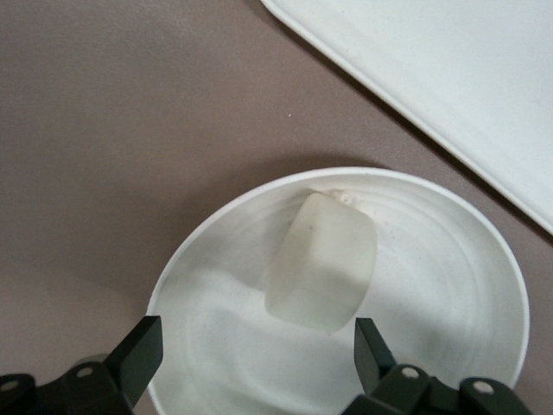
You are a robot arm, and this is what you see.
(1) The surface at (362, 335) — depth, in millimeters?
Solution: I'd say 133 millimeters.
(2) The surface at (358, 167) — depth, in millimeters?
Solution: I'd say 154 millimeters.
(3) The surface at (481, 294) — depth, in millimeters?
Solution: I'd say 179 millimeters.
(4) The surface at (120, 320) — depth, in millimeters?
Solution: I'd say 187 millimeters.
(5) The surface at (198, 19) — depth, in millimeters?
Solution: I'd say 148 millimeters.
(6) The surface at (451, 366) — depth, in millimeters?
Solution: I'd say 194 millimeters.
